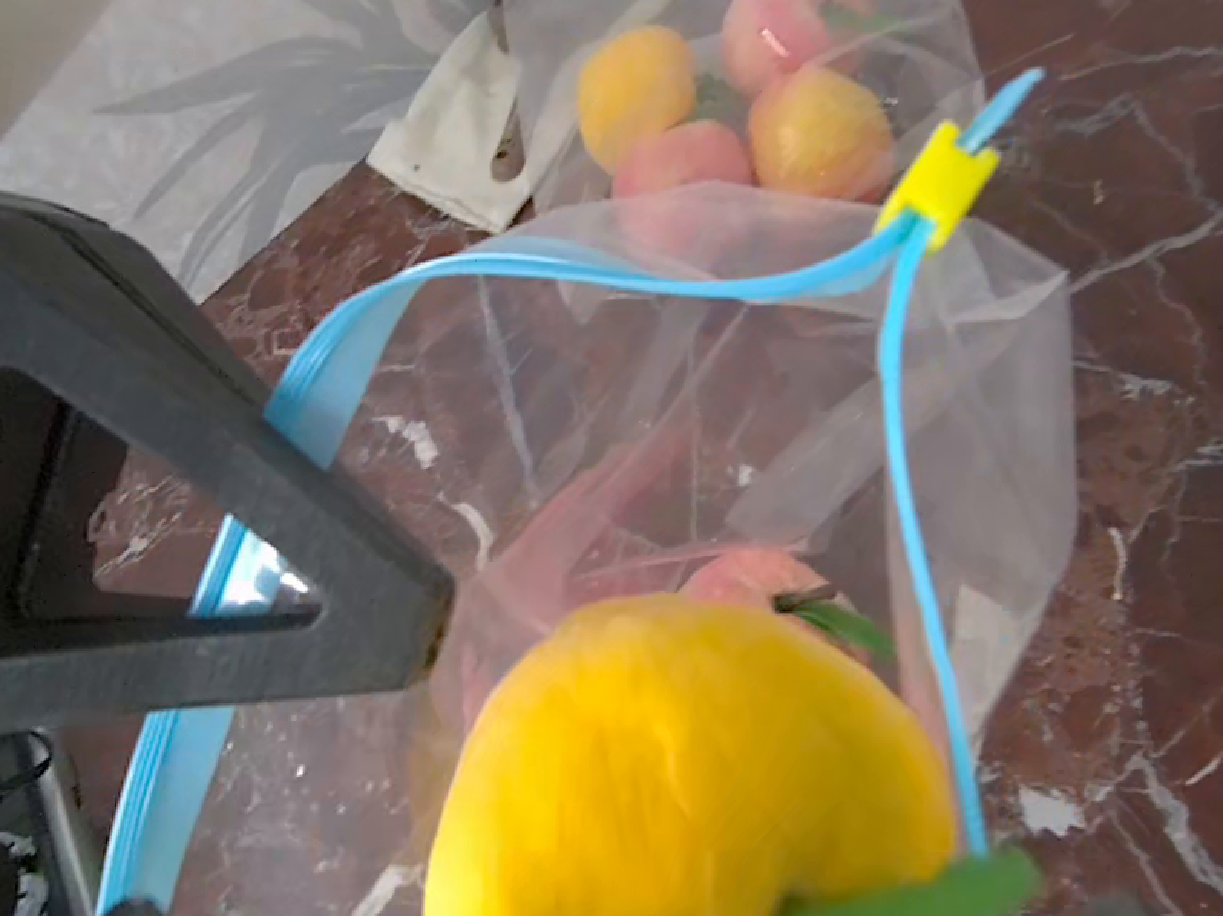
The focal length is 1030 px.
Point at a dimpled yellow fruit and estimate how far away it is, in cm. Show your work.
Position in the image: (638, 75)
Opposite edges: (581, 128), (688, 49)
Size in pixels = √((688 − 581)² + (128 − 49)²) = 133 px
True size ≈ 6.9 cm
Distance = focal length × true size / size in pixels = 1030 × 6.9 / 133 = 53.4 cm
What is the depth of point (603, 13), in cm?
65.6
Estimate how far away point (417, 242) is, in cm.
63.7
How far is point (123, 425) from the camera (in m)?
0.13
